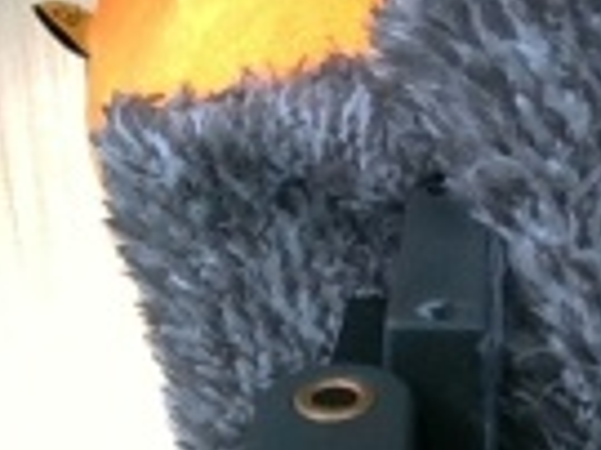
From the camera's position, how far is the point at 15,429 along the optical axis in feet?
0.725

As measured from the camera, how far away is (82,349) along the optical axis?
0.746 ft

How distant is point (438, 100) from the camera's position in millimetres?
84

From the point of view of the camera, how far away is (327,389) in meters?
0.073

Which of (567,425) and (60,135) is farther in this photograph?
(60,135)

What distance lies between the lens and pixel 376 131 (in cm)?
8.9

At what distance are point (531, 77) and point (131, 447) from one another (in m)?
0.152

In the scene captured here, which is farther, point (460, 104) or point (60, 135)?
point (60, 135)

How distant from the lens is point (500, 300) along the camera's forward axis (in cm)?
8.1

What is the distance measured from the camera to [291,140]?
0.090 meters

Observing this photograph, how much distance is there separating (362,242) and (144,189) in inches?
0.82

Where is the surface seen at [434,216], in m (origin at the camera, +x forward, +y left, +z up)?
(0.087, -0.012, 0.001)

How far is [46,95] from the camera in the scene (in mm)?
283

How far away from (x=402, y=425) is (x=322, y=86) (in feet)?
0.117

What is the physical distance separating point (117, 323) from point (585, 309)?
161 millimetres

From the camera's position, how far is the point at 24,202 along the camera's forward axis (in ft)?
0.856

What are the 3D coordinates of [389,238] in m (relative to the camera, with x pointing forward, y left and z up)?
(0.091, -0.009, -0.001)

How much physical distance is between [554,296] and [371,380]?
19 mm

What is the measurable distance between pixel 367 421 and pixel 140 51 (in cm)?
8.3

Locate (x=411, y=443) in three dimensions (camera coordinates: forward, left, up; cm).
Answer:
(6.6, -0.8, -1.5)
